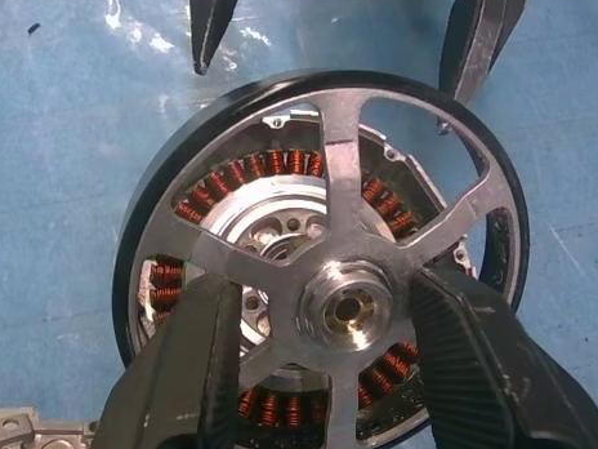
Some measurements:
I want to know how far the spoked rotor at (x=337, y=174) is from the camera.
approx. 0.096 meters
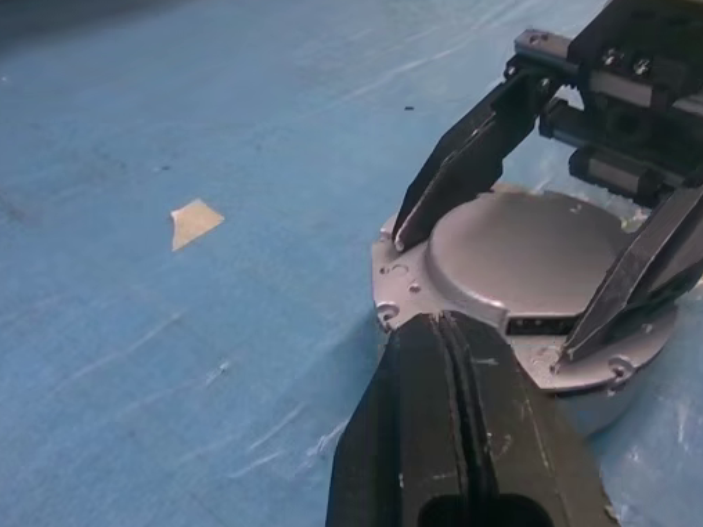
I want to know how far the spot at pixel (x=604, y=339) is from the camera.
approx. 0.133 meters
